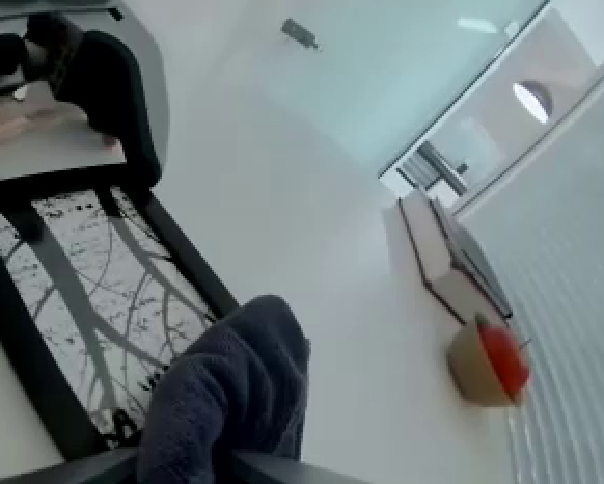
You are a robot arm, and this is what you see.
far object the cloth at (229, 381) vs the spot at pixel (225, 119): The spot at pixel (225, 119).
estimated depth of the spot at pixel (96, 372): 0.095 m.
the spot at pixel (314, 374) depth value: 0.194 m.
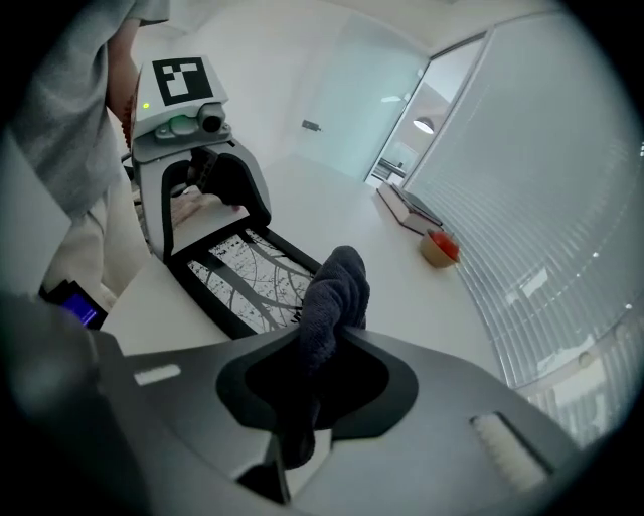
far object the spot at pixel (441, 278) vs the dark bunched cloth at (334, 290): The spot at pixel (441, 278).
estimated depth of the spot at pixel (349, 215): 0.331 m.
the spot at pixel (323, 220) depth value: 0.274 m.
